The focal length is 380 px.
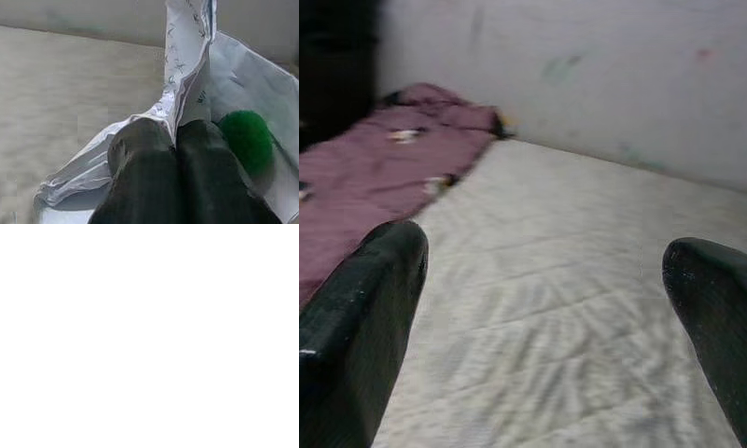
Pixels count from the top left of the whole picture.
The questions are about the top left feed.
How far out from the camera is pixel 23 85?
95.5 centimetres

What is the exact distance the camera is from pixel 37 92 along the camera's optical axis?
3.059 feet

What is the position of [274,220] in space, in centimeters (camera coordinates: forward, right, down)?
(6.6, 2.1, 1.9)

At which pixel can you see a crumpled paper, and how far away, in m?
[232,84], 0.122 m

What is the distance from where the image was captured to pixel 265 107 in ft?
0.391

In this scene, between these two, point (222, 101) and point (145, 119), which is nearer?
point (145, 119)

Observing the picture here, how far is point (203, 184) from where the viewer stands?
69 mm

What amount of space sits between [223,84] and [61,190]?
0.060 m

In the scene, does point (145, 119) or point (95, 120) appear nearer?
point (145, 119)

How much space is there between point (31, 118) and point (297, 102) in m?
0.786

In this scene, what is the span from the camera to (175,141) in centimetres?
9.1

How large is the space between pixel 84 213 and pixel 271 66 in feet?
0.237

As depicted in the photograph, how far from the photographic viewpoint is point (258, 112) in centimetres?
12.0

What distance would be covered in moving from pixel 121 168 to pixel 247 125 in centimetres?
5.2

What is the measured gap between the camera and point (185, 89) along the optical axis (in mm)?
103

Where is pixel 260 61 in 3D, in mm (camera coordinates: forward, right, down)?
(120, 34, -16)

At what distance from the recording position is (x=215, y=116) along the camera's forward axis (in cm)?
12.0

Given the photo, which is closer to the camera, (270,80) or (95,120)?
(270,80)
